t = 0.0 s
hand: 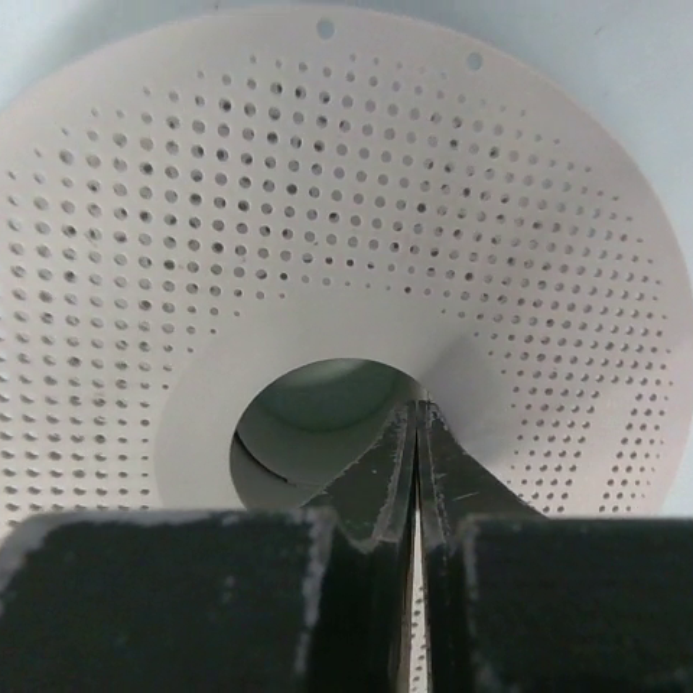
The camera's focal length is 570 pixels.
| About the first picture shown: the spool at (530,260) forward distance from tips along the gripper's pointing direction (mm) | 21 |
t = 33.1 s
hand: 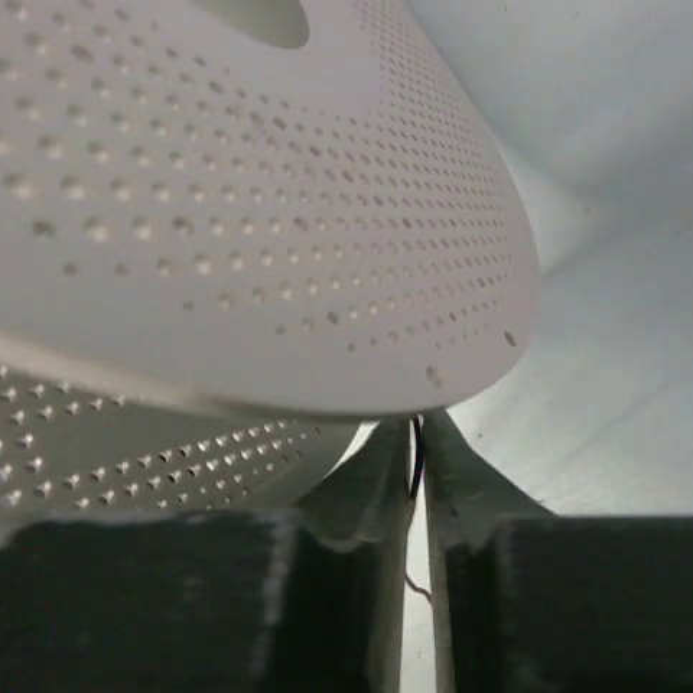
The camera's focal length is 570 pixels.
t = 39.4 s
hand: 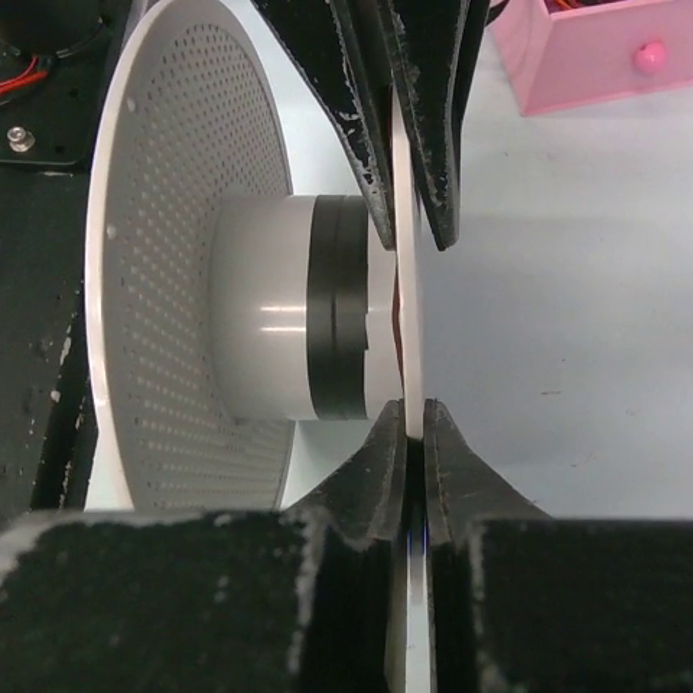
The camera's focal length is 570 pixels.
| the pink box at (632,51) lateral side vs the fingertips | right |
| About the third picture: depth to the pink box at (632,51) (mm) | 332 |
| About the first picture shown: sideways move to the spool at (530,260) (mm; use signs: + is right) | 28 |
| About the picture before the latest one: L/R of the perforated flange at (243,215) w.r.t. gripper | left |
